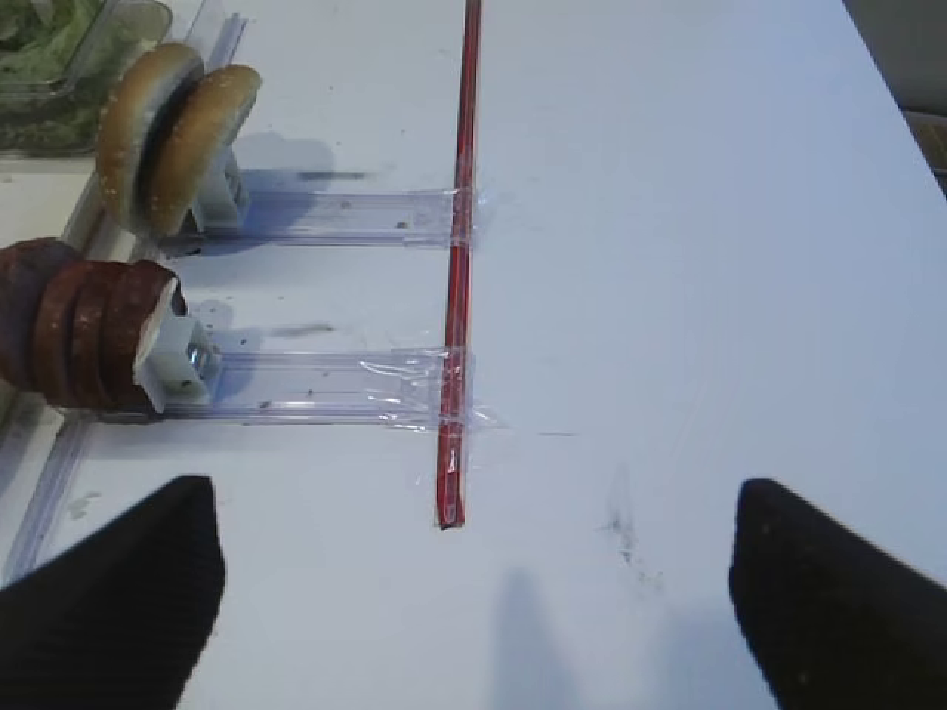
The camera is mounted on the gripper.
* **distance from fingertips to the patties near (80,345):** 227 millimeters.
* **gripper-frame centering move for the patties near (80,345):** Left 153 millimeters and down 35 millimeters.
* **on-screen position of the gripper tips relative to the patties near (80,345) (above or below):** Below.
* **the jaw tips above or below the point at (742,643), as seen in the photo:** Above.
